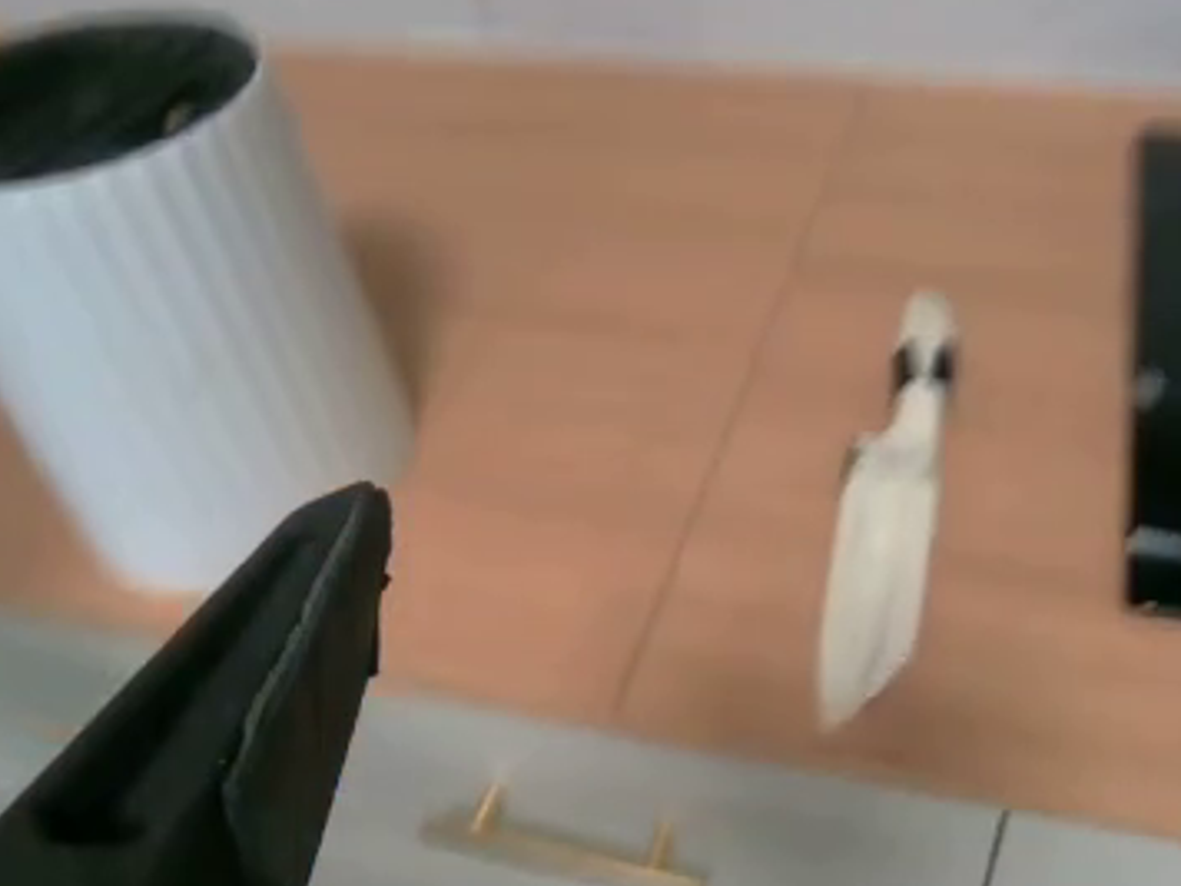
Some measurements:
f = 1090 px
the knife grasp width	1.7 inches.
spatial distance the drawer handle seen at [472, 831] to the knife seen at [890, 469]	12.4 inches.
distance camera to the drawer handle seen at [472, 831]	24.1 inches.
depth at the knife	19.7 inches.
